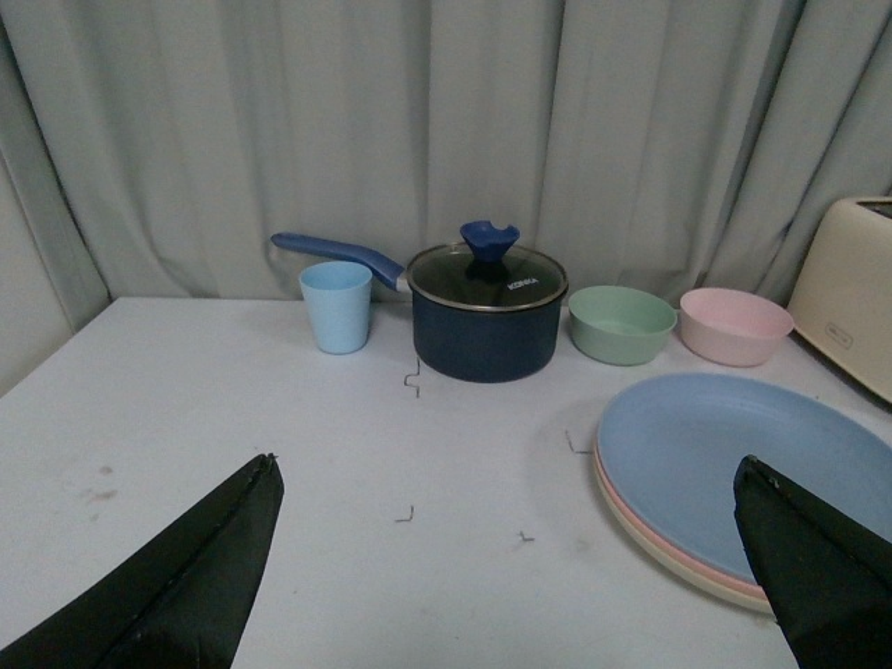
(1) By how much should the gripper move forward to bring its tips level with the blue plate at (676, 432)? Reply in plain English.
Solution: The forward offset of the blue plate from the gripper's fingertips along the gripper's pointing direction is 304 millimetres.
(2) Identify whether the blue plate is left or right of the gripper in the image. Reply in plain English.
Solution: The side of the gripper that the blue plate is on is the right.
